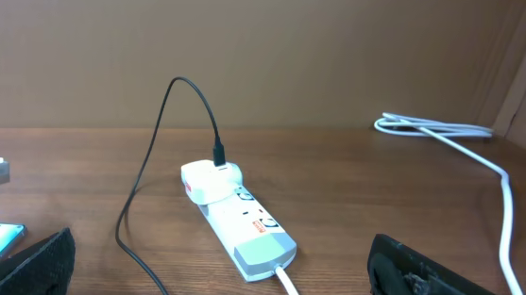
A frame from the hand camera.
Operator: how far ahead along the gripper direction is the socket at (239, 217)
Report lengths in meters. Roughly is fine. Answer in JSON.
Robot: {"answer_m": 0.21}
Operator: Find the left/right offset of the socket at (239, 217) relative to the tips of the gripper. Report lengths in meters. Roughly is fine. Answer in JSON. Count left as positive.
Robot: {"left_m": -0.02}
